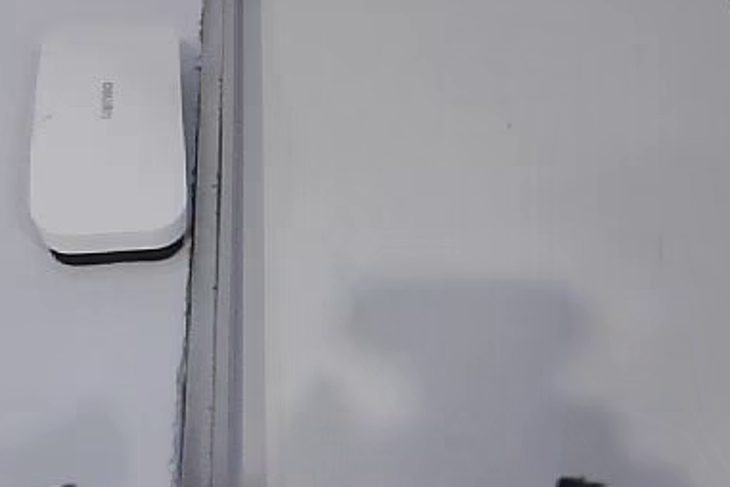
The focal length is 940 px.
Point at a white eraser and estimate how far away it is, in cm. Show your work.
Location: (106, 194)
Endpoints: (31, 143), (182, 143)
Size in the image = 182 - 31 = 151 px
Actual size ≈ 6.3 cm
Distance from the camera = focal length * actual size / size in the image = 940 * 6.3 / 151 = 39.2 cm
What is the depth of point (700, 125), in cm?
47.1
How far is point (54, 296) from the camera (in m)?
0.384
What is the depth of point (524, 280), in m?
0.406
